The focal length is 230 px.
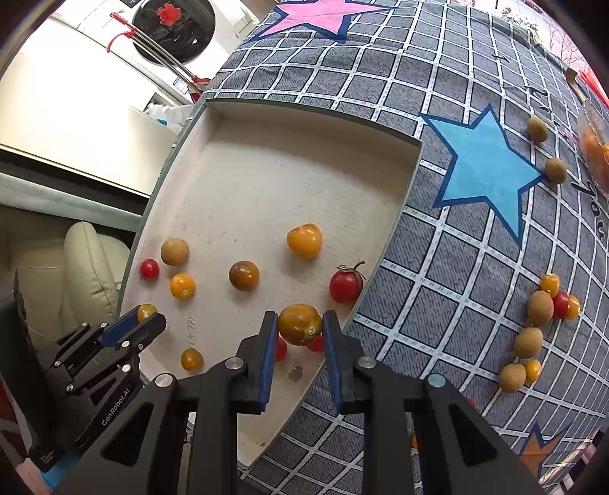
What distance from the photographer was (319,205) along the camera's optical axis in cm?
17.5

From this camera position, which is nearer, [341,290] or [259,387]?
[259,387]

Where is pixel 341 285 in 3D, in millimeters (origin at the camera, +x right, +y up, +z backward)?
(27, -16, -147)

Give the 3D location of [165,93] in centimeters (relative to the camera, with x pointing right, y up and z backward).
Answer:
(-67.1, 83.0, -80.9)

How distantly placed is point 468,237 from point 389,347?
0.332 ft

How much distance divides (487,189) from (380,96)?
12.5 centimetres

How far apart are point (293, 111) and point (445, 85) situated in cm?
15.7

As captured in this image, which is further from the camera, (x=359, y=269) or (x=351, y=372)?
(x=359, y=269)

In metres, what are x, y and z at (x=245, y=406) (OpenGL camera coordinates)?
(-0.017, -0.046, -0.062)

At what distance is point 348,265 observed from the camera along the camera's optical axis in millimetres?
165

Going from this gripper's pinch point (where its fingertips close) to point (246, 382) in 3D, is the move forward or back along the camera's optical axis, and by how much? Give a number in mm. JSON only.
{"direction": "back", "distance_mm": 60}

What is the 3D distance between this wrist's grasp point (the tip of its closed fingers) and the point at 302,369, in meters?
0.063

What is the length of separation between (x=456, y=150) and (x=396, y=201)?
0.076m

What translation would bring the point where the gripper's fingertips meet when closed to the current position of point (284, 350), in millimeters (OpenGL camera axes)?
(-12, -29, -32)

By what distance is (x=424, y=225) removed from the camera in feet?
0.499

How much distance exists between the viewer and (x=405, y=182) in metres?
0.156

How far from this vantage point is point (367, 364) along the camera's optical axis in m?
0.073

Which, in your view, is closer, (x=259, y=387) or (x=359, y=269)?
(x=259, y=387)

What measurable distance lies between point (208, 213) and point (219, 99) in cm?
11.7

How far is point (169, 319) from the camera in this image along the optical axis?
0.213 m

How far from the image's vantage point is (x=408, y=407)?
0.061 meters

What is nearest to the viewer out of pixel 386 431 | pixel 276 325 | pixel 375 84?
pixel 386 431

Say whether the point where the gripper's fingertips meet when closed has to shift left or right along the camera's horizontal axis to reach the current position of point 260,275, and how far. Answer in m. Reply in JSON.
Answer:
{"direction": "left", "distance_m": 0.032}

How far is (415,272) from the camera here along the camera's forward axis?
15.2 cm

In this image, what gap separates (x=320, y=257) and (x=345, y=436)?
0.153 meters

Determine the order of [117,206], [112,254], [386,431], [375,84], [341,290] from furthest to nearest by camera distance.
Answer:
[117,206]
[112,254]
[375,84]
[341,290]
[386,431]

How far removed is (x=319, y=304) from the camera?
0.553 ft
